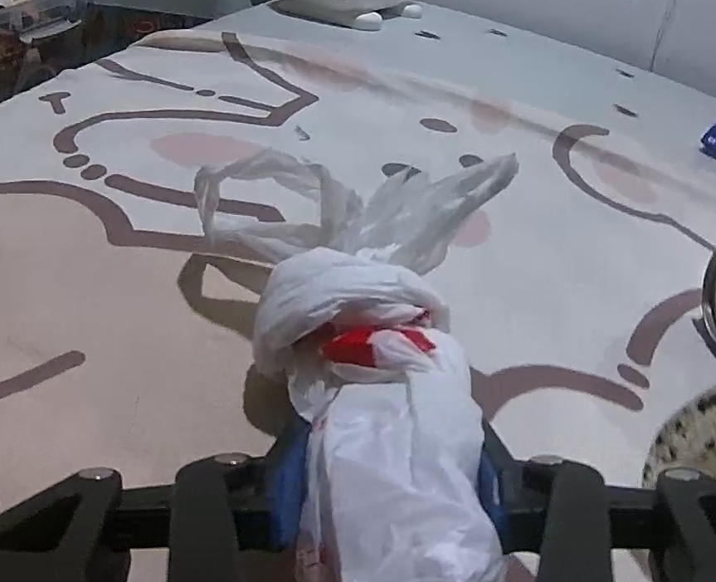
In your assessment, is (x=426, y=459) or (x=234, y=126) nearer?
(x=426, y=459)

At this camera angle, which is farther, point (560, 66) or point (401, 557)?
point (560, 66)

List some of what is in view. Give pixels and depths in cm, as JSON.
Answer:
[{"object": "knotted white bag", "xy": [392, 466], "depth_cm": 11.2}]

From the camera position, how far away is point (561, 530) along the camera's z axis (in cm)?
7.8

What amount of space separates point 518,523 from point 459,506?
1.2 centimetres

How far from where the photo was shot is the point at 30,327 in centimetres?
18.8

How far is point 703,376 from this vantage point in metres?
0.23

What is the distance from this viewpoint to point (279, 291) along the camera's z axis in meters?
0.16

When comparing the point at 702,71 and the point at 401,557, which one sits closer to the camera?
the point at 401,557

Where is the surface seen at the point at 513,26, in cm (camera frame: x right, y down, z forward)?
(24.0, -41.7, 88.6)

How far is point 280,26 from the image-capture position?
585 mm

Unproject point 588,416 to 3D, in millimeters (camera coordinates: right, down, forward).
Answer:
(80, 44, 203)

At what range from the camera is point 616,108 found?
1.910ft

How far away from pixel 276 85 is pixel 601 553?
393 millimetres

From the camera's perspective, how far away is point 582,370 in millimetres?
222

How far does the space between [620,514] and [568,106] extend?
520 millimetres

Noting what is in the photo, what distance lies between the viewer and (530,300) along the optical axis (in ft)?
0.84

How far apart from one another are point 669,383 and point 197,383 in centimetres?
18.0
